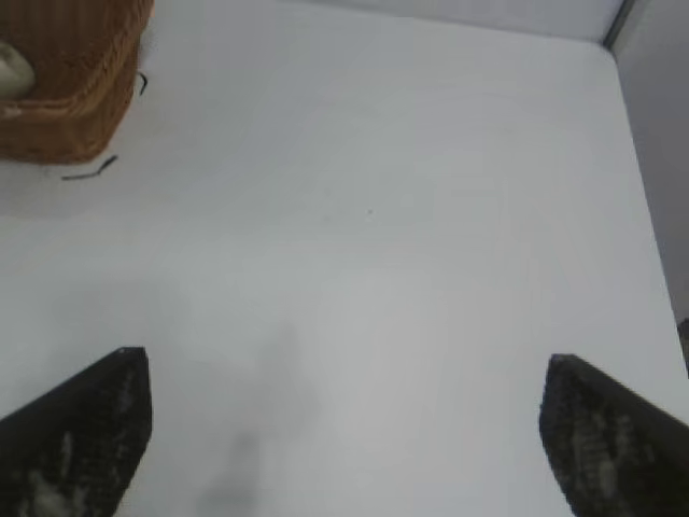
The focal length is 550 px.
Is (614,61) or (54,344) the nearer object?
(54,344)

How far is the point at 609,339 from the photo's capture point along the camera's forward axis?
1.334ft

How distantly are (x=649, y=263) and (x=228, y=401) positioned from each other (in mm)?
349

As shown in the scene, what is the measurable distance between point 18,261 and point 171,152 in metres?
0.156

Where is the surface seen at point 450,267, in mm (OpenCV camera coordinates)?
(82, 17, 440)

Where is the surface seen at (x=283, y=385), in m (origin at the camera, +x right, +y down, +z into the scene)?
(-0.043, 0.093, 0.369)

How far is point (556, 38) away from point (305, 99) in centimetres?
32.7

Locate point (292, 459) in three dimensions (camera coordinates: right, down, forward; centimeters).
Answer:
(-3.4, 13.0, 33.9)

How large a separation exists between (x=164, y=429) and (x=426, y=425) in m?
0.166

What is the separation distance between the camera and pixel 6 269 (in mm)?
410

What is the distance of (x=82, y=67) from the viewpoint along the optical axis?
0.566 m

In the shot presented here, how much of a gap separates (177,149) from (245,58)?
0.524 feet

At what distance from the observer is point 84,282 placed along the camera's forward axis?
408 mm

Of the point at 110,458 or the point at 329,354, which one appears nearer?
the point at 110,458

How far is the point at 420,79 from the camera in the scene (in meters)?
0.604

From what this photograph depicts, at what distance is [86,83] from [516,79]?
0.435m

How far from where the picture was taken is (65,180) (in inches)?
18.61

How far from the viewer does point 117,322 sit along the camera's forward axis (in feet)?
1.279

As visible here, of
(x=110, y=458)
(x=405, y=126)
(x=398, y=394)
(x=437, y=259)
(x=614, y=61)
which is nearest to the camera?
(x=110, y=458)

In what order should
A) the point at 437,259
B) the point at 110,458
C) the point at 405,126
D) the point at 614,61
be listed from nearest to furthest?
the point at 110,458 → the point at 437,259 → the point at 405,126 → the point at 614,61

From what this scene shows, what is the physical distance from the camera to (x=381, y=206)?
1.569ft

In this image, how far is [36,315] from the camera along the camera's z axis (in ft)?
1.273
